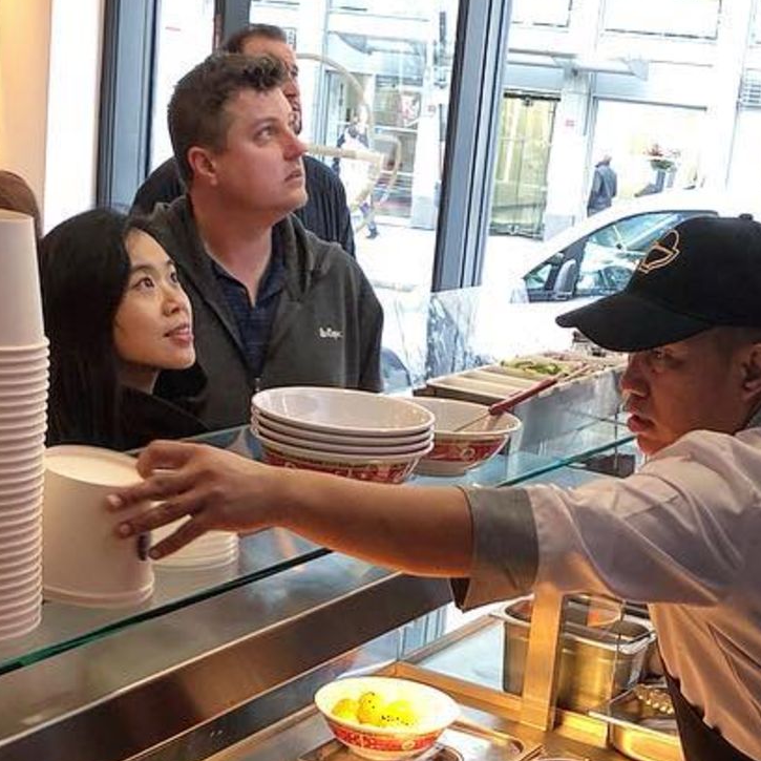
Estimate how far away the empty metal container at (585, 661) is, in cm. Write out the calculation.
Edge pixels: (502, 654), (653, 654)
Real span ≈ 26.8 cm
Span in the image = 653 − 502 = 151 px
Focal length ≈ 1540 px
Depth = focal length × real span ÷ span in the image = 1540 × 26.8 ÷ 151 = 273.3 cm
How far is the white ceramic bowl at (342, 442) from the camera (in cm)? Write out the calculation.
Edge pixels: (256, 445), (433, 445)
Real span ≈ 20.9 cm
Span in the image = 433 − 256 = 177 px
Depth = focal length × real span ÷ span in the image = 1540 × 20.9 ÷ 177 = 181.8 cm
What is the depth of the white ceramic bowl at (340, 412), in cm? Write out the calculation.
Edge pixels: (250, 410), (433, 417)
Real span ≈ 23.4 cm
Span in the image = √((433 − 250)² + (417 − 410)²) = 183 px
Depth = focal length × real span ÷ span in the image = 1540 × 23.4 ÷ 183 = 196.9 cm
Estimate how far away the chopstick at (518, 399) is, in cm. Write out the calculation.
Edge pixels: (460, 430), (587, 365)
Real span ≈ 21.2 cm
Span in the image = √((587 − 460)² + (430 − 365)²) = 143 px
Depth = focal length × real span ÷ span in the image = 1540 × 21.2 ÷ 143 = 228.3 cm
